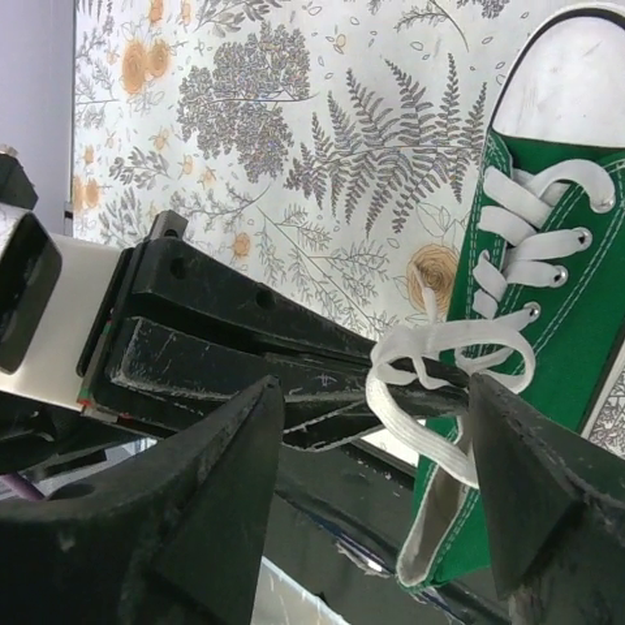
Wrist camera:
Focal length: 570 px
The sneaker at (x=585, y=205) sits 4.9 inches from the gripper's fingertips.
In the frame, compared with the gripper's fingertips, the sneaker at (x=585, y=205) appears higher.
